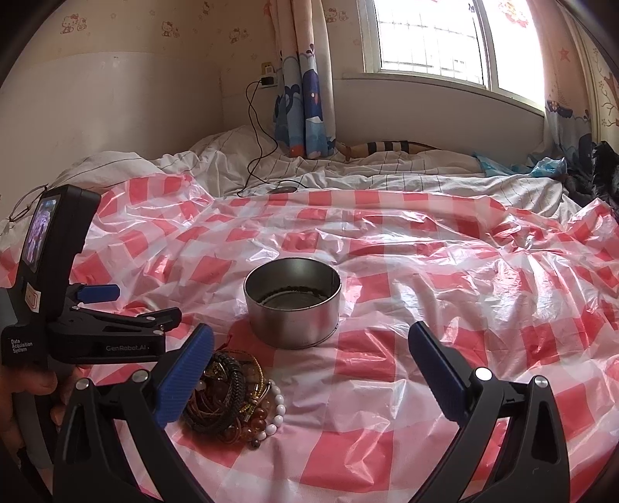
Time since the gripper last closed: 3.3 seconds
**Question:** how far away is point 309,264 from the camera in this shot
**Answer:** Roughly 0.281m

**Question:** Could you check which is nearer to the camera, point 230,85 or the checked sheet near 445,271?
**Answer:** The checked sheet near 445,271

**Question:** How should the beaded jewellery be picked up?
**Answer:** Gently, without pulling the strands.

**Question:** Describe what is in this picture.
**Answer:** A gripper reaches over a shiny red and white checked sheet that holds a round metal container and a pile of bracelets, with a curtained window behind.

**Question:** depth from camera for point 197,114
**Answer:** Roughly 0.884m

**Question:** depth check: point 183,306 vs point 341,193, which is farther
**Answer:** Point 341,193

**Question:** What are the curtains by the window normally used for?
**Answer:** They are used to block light and give privacy.

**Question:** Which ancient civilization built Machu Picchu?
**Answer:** Machu Picchu was built by the Inca.

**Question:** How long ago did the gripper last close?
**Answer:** The gripper last closed 3.3 seconds ago.

